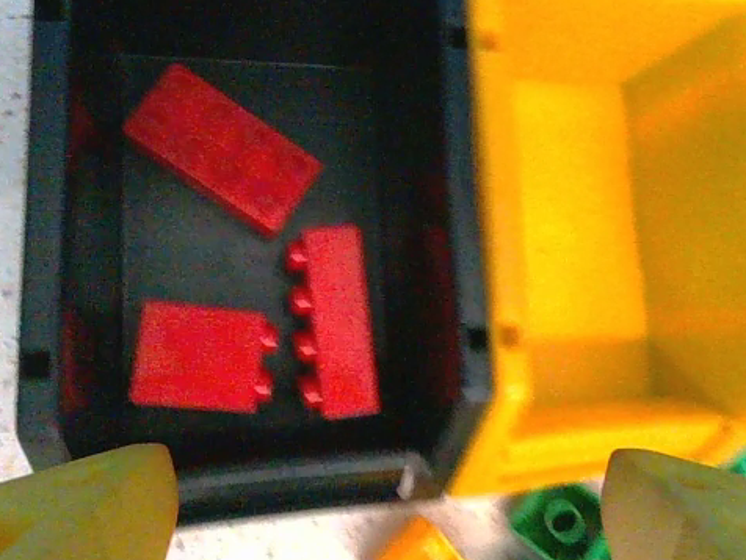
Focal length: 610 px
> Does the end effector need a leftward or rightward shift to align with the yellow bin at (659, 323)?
right
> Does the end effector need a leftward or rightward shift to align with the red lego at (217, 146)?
left
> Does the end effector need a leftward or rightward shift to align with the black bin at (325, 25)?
left
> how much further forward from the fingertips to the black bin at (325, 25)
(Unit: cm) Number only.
16.5
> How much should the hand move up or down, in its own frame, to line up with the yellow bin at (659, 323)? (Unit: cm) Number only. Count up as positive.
-7.3
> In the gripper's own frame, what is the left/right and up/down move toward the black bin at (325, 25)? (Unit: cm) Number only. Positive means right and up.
(-2.4, 4.7)
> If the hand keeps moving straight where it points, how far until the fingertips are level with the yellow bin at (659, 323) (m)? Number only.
0.157
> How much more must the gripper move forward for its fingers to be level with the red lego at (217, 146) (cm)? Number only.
14.2
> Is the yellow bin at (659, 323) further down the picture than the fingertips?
no
